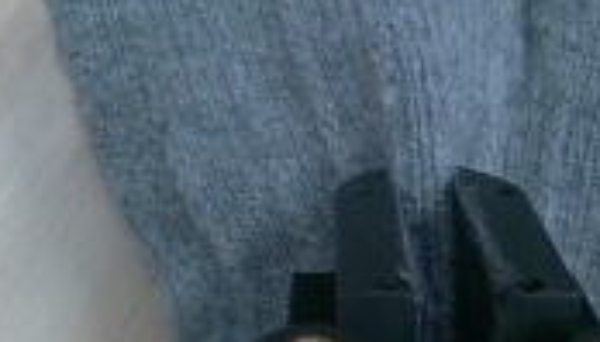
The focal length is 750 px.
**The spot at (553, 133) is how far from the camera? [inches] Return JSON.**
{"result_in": 4.4}

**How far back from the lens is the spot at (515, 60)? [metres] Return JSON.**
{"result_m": 0.120}

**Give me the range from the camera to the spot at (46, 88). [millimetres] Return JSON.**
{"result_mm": 167}

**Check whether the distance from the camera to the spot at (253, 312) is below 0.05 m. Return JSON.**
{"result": false}

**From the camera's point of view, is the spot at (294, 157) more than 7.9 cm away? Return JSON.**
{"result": true}

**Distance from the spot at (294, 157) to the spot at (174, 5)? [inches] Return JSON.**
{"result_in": 1.3}

